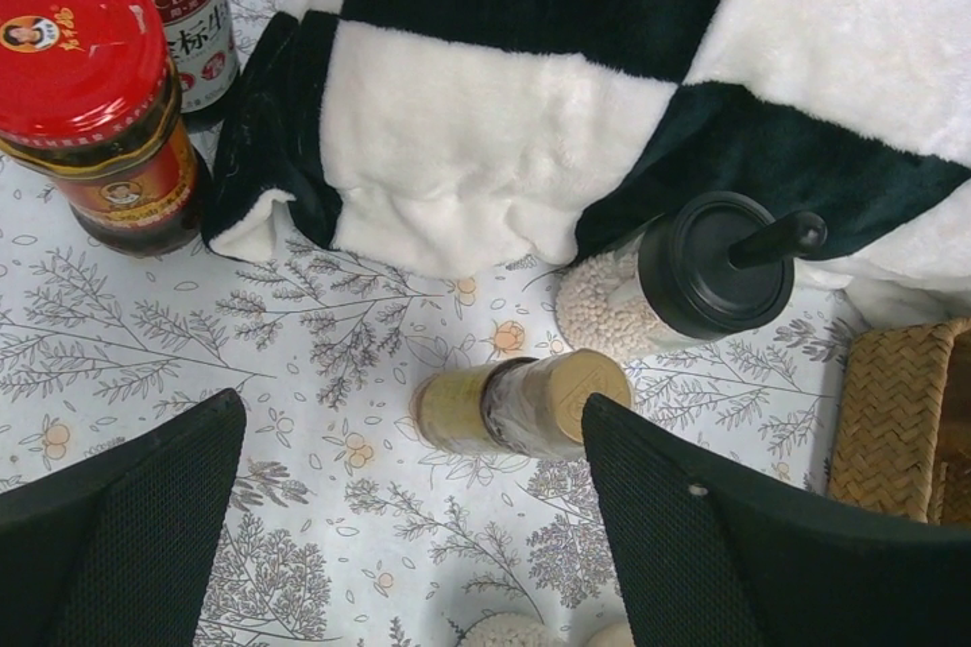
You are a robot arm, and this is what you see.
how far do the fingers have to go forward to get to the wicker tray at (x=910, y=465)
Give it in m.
0.061m
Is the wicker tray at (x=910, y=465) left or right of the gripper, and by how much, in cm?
Right: 26.4cm
